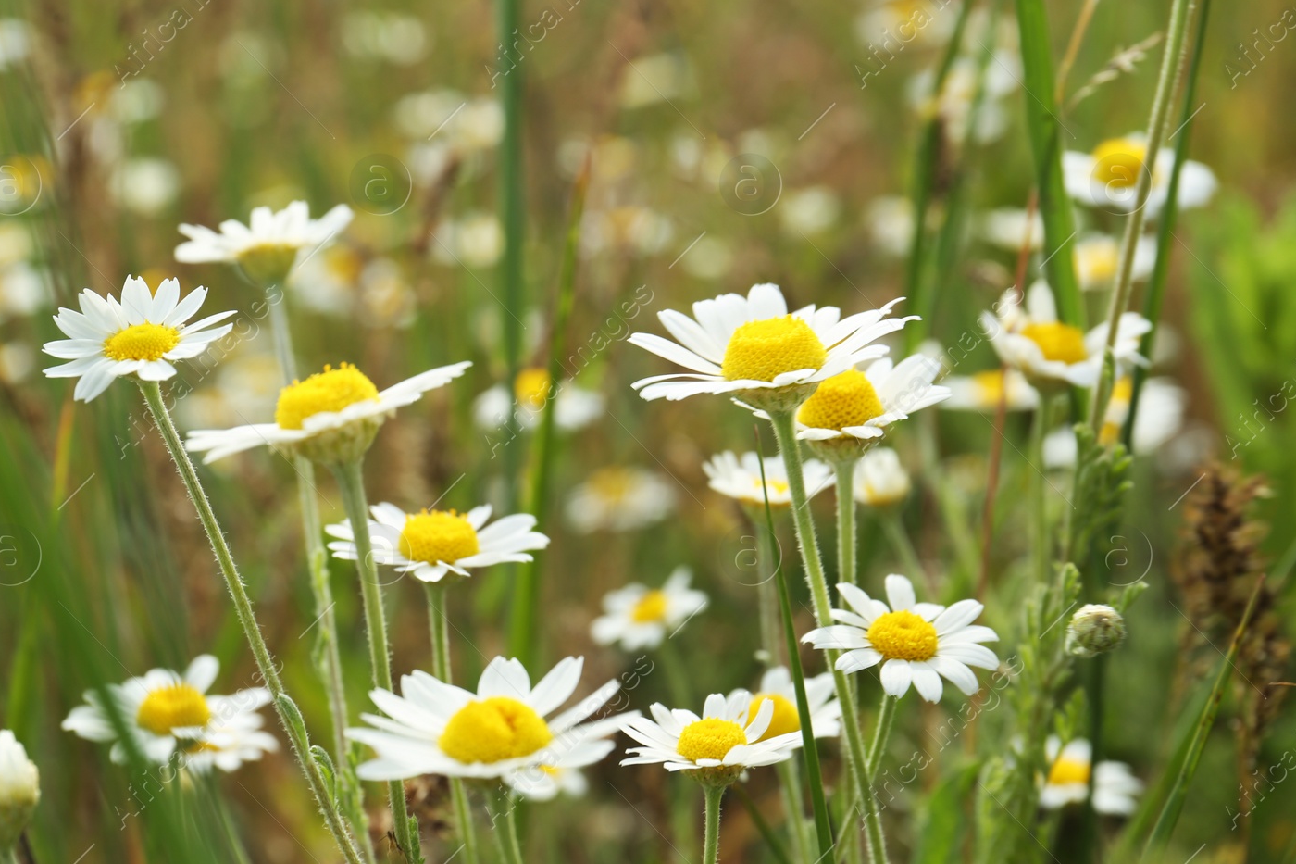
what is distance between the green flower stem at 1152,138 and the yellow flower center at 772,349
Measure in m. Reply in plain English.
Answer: I get 0.067 meters.
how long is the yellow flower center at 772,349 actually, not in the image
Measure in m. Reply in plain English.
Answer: Estimated 0.011 meters.
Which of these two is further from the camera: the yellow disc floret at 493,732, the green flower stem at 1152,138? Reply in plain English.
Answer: the green flower stem
